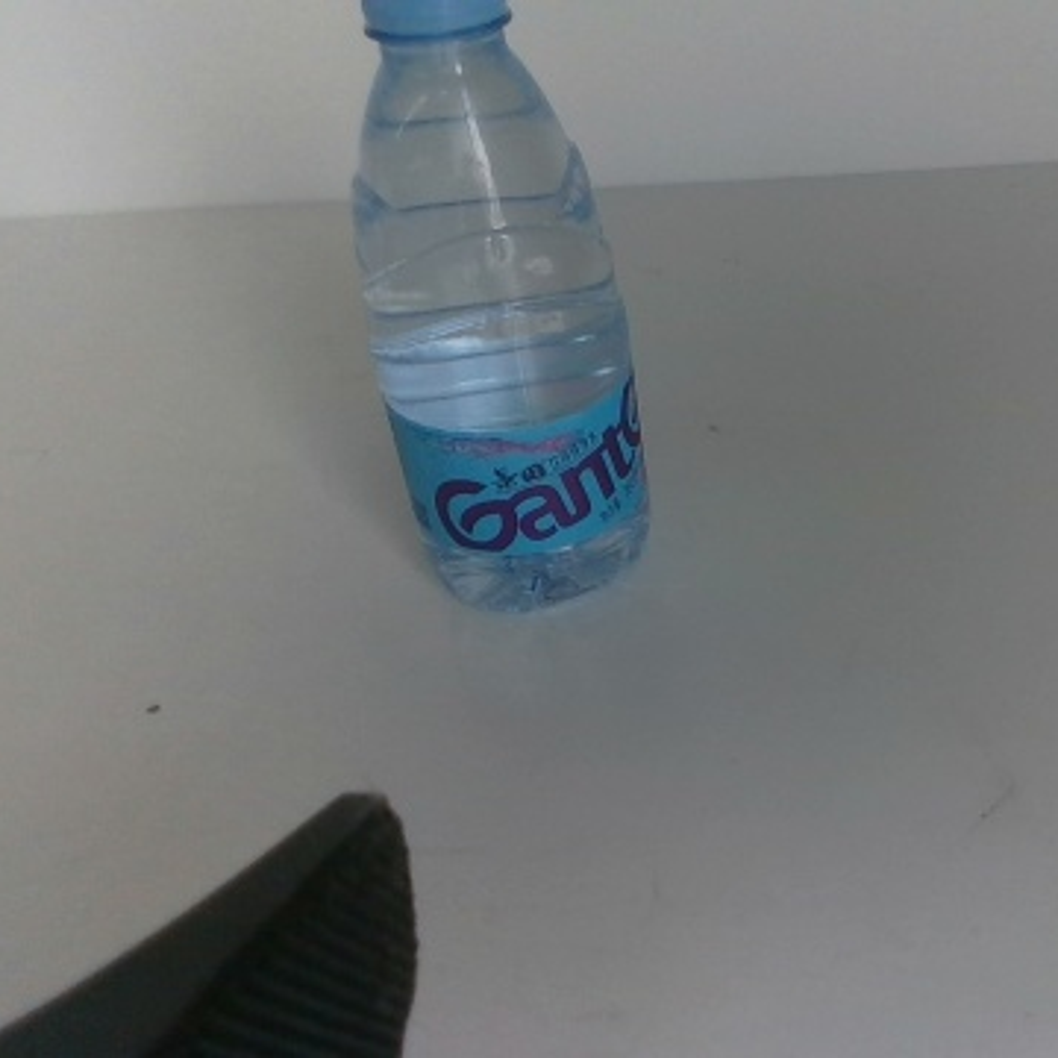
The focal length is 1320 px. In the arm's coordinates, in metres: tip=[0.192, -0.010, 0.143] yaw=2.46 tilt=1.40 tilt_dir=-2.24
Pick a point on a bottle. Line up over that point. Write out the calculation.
Bottle: at (486, 260)
Spot straight below the gripper: below the picture
Error right in the picture ~ -0.068 m
Error up in the picture ~ 0.218 m
Picture right, in the arm's axes = (cos(yaw), sin(yaw)) = (cos(2.46), sin(2.46)) = (-0.777, 0.630)
Picture up, in the arm's axes = (-sin(yaw), cos(yaw)) = (-0.630, -0.777)
Move = error right * picture right + error up * picture up = -0.068 * (-0.777, 0.630) + 0.218 * (-0.630, -0.777) = (-0.085, -0.212) m
New position = tip + move = (0.192, -0.010) + (-0.085, -0.212) = (0.107, -0.222) m
Length of the move = sqrt((-0.085)**2 + (-0.212)**2) = 0.228 m
Lined up before the move (within 0.02 m)? 0.228 >= 0.02, so no
